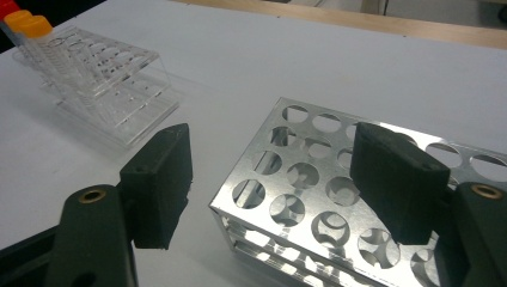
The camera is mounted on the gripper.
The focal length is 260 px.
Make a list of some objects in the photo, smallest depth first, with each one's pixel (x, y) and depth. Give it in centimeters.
metal test tube rack: [291, 203]; 14.0 cm
clear plastic tube rack: [121, 90]; 29.2 cm

